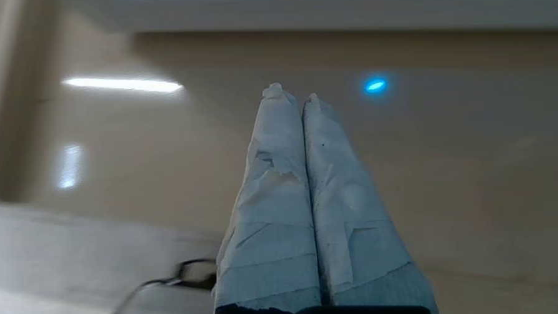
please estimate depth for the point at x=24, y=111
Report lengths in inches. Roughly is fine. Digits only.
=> 10
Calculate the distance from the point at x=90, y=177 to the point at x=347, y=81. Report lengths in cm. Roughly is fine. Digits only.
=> 17
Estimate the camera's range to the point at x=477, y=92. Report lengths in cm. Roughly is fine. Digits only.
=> 22
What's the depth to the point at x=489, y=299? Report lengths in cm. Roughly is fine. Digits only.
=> 21
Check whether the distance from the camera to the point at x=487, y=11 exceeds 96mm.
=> Yes
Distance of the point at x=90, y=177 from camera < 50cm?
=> Yes
